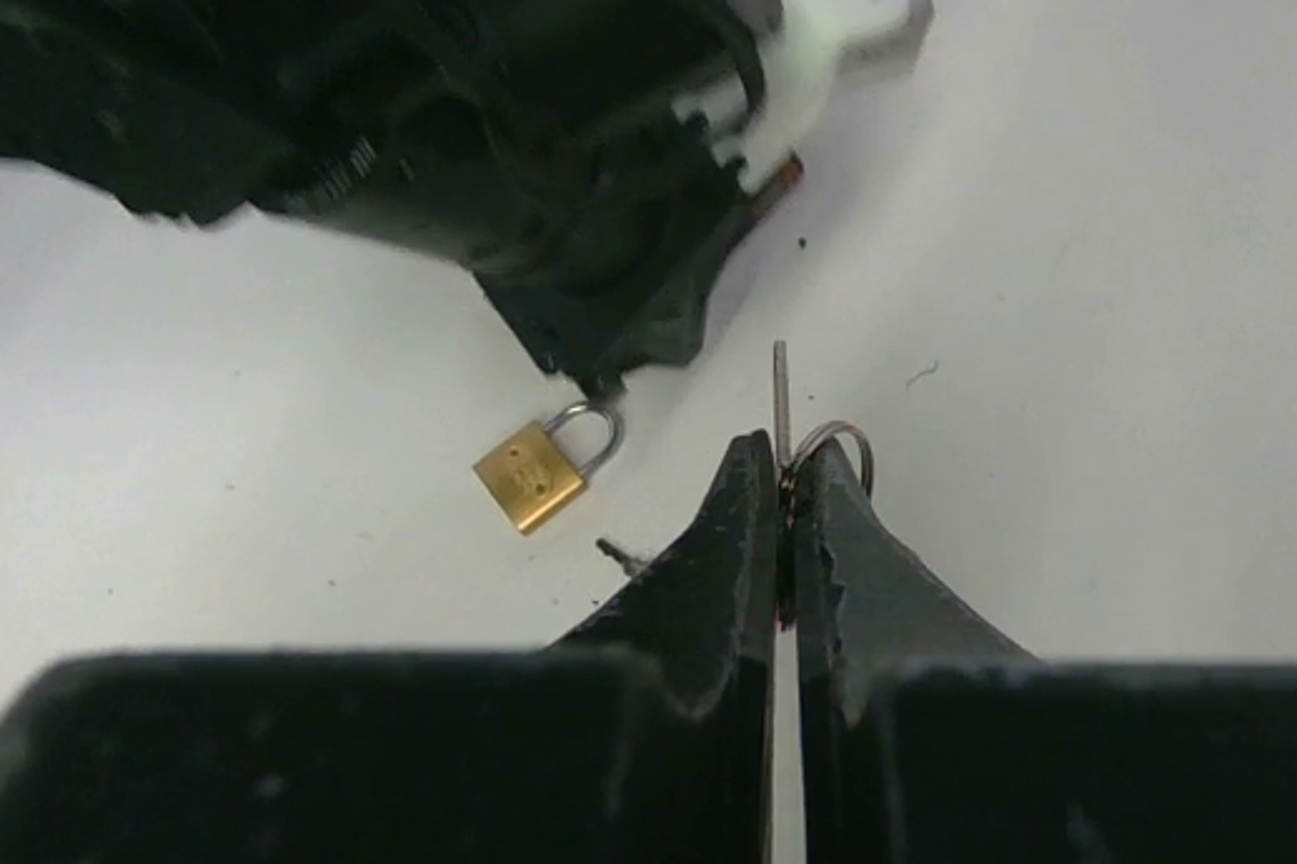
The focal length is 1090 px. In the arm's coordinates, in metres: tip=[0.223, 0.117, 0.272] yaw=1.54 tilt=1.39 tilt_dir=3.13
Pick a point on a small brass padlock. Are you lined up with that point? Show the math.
Small brass padlock: at (529, 474)
Going straight down, the gripper lands at: (852, 739)
Error right in the picture ≈ -0.126 m
Error up in the picture ≈ 0.099 m
Picture right, in the arm's axes = (cos(yaw), sin(yaw)) = (cos(1.54), sin(1.54)) = (0.031, 1.000)
Picture up, in the arm's axes = (-sin(yaw), cos(yaw)) = (-1.000, 0.031)
Move = error right · picture right + error up · picture up = -0.126 · (0.031, 1.000) + 0.099 · (-1.000, 0.031) = (-0.103, -0.123) m
Target = tip + move = (0.223, 0.117) + (-0.103, -0.123) = (0.120, -0.006) m
Distance to move = √((-0.103)² + (-0.123)²) = 0.160 m
Lined up (within 0.02 m)? 0.160 ≥ 0.02, so no
